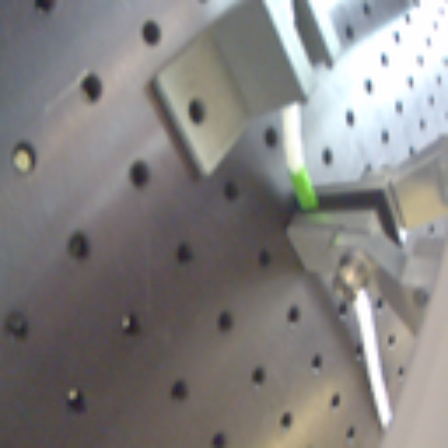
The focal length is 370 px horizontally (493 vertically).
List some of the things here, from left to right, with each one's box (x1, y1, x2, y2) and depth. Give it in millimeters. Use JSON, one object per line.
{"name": "metal angle bracket", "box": [154, 0, 315, 175], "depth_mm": 116}
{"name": "silver metal rod", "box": [354, 290, 392, 430], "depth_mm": 166}

